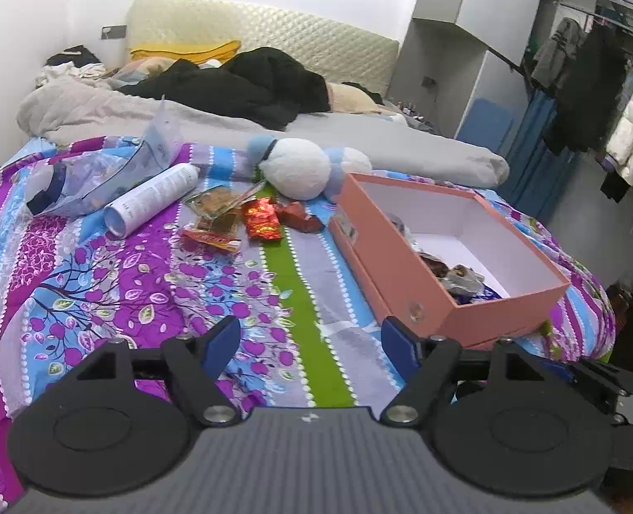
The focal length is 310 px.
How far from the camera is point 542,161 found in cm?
192.7

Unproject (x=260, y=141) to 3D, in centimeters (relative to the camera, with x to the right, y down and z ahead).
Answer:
(-11.2, -23.0, 58.4)

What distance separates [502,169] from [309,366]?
1.249m

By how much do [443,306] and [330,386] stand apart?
144 mm

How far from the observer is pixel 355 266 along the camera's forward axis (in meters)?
0.462

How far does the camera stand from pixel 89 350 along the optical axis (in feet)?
0.813

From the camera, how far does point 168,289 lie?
13.23 inches

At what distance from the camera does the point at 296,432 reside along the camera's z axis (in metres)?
0.055

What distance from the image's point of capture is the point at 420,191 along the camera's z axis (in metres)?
0.564

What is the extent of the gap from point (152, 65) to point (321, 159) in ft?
2.699

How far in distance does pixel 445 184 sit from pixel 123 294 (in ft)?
2.541

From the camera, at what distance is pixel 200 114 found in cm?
66.6

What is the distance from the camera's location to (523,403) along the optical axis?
5.5 cm

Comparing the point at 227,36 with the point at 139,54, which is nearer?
the point at 139,54

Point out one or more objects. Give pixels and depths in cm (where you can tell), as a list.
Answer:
- dark red wrapper (300, 215): 52.0 cm
- red foil pack (263, 218): 51.2 cm
- white spray can (153, 199): 43.5 cm
- orange pack (211, 238): 44.7 cm
- pink box (403, 271): 35.8 cm
- clear plastic bag (101, 176)

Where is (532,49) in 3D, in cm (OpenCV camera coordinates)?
(165.5, -156.3, 152.2)

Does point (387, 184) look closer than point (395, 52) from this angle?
Yes
